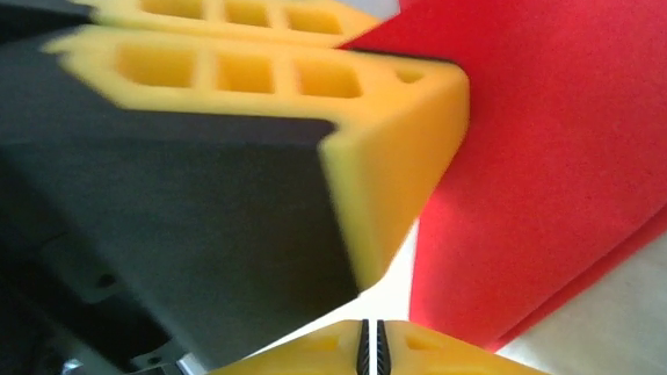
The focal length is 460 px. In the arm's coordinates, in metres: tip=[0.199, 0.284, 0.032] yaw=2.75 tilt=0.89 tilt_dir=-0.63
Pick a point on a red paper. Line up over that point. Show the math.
Red paper: at (594, 37)
Spot straight below the gripper: (447, 301)
Offset right in the image ≈ 0.028 m
Offset up in the image ≈ 0.059 m
Image right, in the arm's axes = (cos(yaw), sin(yaw)) = (cos(2.75), sin(2.75)) = (-0.924, 0.382)
Image up, in the arm's axes = (-sin(yaw), cos(yaw)) = (-0.382, -0.924)
Move = offset right * image right + offset up * image up = 0.028 * (-0.924, 0.382) + 0.059 * (-0.382, -0.924) = (-0.048, -0.044) m
Target = tip + move = (0.199, 0.284) + (-0.048, -0.044) = (0.151, 0.240) m
Distance to move = sqrt((-0.048)^2 + (-0.044)^2) = 0.065 m
Lined up to begin with (within 0.02 m)? 0.065 >= 0.02, so no
